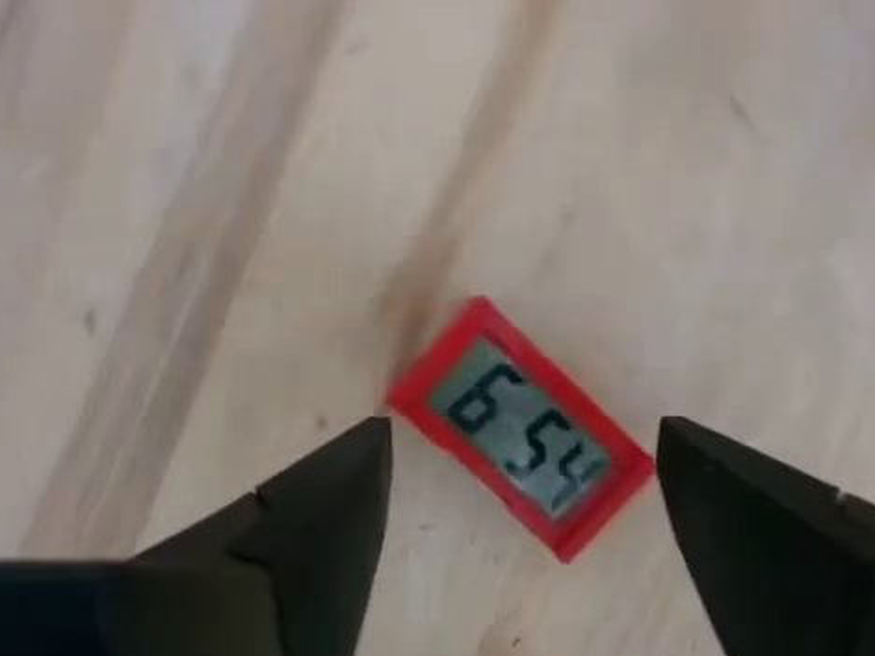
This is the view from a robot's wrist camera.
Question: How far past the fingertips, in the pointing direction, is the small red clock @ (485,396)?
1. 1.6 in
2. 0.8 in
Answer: 2

